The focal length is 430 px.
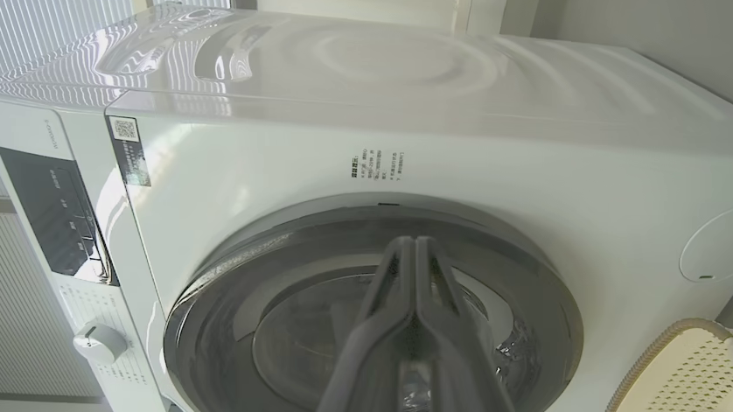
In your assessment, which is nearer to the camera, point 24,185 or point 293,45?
point 24,185

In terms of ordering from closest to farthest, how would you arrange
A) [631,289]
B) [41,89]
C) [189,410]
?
[41,89] → [631,289] → [189,410]

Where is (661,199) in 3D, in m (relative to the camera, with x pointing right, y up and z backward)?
(0.283, 0.005, -0.389)

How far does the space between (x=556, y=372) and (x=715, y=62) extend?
463 mm

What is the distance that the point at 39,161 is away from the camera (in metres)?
0.40

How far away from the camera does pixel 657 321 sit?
489 mm

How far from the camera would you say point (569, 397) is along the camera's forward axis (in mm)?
581

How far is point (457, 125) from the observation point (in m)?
0.37

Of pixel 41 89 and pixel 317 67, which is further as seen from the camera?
pixel 317 67

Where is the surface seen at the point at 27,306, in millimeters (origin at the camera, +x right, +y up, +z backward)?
(-1359, -402, -1805)

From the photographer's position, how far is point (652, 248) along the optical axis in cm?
42.4

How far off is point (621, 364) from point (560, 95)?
35.4 centimetres

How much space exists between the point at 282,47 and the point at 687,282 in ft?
1.76

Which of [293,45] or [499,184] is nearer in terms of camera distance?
[499,184]

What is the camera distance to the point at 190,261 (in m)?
0.45

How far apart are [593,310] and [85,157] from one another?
0.54 metres

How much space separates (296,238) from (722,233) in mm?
429

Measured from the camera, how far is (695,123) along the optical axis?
1.365 feet

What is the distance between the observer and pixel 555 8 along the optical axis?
3.109 ft

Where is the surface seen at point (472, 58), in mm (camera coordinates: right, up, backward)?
(138, 194, -544)

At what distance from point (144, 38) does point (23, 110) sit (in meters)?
0.18

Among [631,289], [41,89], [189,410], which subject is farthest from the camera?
[189,410]

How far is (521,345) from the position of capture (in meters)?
0.48
